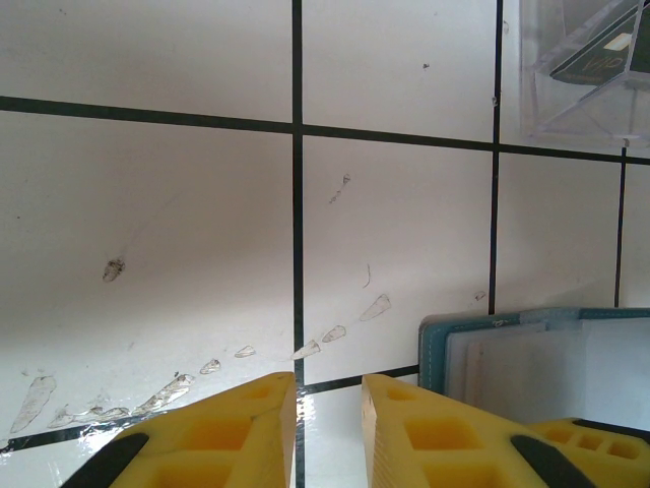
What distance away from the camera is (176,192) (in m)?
0.133

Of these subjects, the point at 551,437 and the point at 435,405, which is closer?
the point at 435,405

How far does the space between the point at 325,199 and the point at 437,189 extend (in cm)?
5.4

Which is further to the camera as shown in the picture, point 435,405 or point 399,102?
point 399,102

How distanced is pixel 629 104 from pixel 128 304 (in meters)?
0.270

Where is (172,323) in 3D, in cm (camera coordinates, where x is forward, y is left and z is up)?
(13.5, 5.1, -2.6)

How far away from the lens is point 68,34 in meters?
0.118

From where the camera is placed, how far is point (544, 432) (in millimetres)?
174

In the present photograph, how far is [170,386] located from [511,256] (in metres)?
0.163

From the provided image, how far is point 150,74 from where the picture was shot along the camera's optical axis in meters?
0.128

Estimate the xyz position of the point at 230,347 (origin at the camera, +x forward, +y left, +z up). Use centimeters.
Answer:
(14.4, 3.3, -3.6)

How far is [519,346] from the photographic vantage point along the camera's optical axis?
193mm

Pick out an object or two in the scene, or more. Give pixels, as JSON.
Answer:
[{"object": "clear plastic box", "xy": [578, 72]}]

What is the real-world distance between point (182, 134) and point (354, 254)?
78 mm

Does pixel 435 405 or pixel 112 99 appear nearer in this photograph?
pixel 435 405

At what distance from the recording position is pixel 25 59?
0.114 metres

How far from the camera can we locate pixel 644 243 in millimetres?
242

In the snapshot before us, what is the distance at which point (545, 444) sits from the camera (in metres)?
0.060
